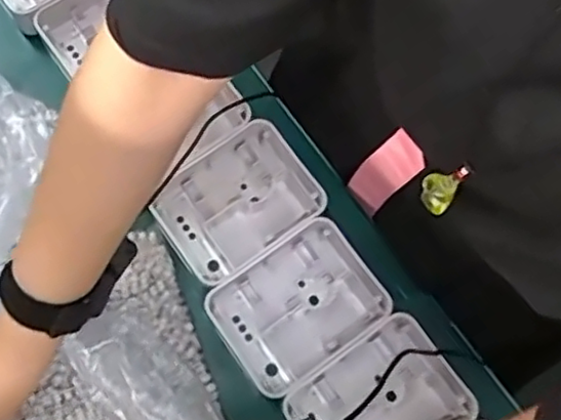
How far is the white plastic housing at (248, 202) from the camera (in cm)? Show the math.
Edges: (174, 247), (299, 159)
True size ~ 13.1 cm
Size in pixels = sqrt((299 - 174)**2 + (247 - 159)**2) = 153 px
Focal length ~ 670 px
Depth = focal length * true size / size in pixels = 670 * 13.1 / 153 = 57.4 cm
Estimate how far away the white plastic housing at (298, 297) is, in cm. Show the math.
Edges: (232, 354), (359, 256)
True size ~ 13.2 cm
Size in pixels = sqrt((359 - 232)**2 + (354 - 256)**2) = 160 px
Depth = focal length * true size / size in pixels = 670 * 13.2 / 160 = 55.3 cm
